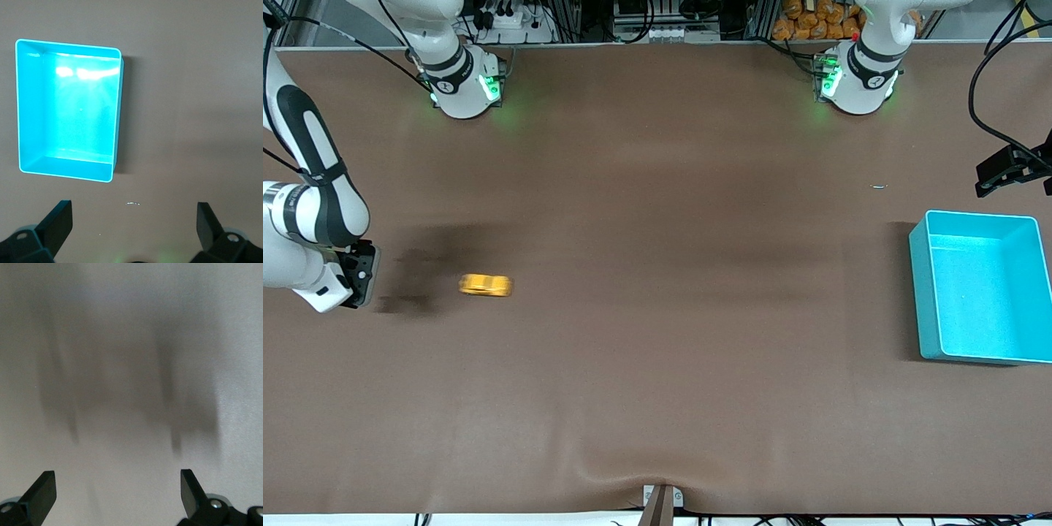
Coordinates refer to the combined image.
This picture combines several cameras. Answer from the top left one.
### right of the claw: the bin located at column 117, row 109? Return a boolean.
false

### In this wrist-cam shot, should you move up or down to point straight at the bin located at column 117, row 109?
It's up.

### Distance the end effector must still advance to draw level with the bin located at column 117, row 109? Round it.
Roughly 38 cm ahead of the tips.

